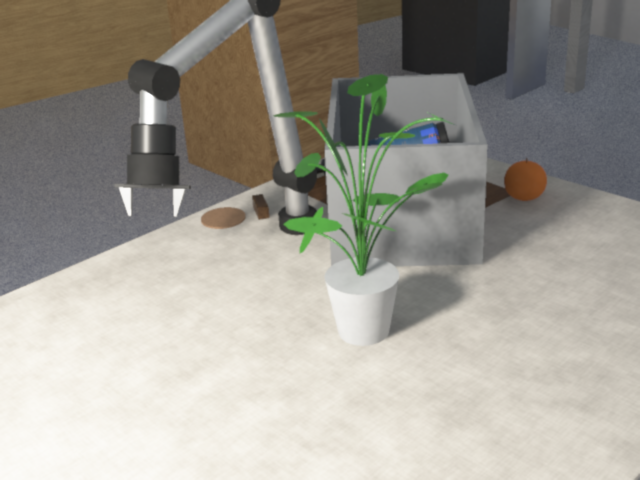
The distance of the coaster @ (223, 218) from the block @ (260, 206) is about 0.08 meters.
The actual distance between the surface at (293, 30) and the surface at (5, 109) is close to 2.18 meters.
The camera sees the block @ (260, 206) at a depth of 1.66 meters.
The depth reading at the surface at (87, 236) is 3.32 meters.
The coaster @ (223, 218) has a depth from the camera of 1.67 meters.
